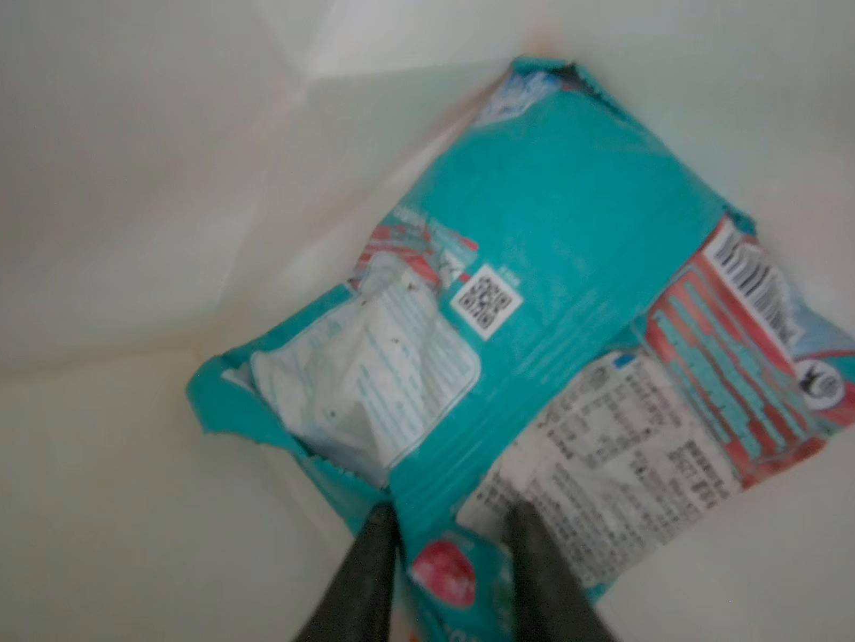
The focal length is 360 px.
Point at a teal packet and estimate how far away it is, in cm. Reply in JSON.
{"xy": [539, 344], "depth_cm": 8.6}
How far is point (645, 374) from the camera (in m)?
0.09
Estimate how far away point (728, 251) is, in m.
0.09
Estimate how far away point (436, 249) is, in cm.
9.9
